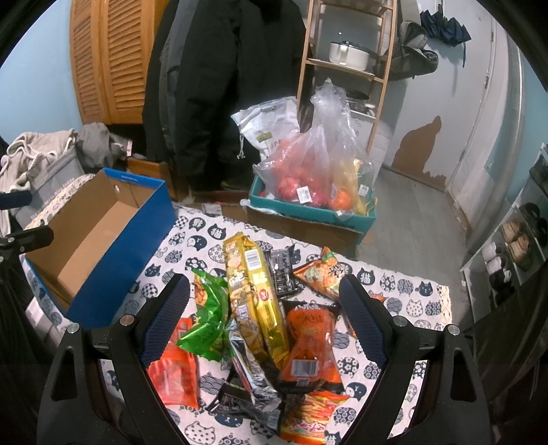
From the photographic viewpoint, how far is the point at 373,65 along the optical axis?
0.590 m

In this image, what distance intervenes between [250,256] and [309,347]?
0.547ft

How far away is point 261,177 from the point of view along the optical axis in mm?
474

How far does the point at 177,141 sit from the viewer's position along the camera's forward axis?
59.3cm

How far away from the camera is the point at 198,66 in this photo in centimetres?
44.8

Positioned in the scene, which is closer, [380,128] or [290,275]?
[290,275]

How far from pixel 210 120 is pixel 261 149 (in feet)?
0.600

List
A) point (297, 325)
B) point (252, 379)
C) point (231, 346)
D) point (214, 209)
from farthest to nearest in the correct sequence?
point (214, 209) → point (297, 325) → point (231, 346) → point (252, 379)

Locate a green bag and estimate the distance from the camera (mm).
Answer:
(209, 318), 259 mm

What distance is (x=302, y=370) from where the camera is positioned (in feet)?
0.692

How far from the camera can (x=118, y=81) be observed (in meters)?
0.600

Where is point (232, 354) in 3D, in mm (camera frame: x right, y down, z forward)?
(-42, 173, 234)

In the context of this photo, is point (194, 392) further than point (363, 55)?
No

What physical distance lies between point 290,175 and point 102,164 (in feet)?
2.829

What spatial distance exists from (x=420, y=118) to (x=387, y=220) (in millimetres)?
833

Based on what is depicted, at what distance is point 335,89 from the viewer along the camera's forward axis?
38.0cm

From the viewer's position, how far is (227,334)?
260 millimetres

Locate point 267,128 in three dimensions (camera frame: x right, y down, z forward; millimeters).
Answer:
(7, -273, 579)
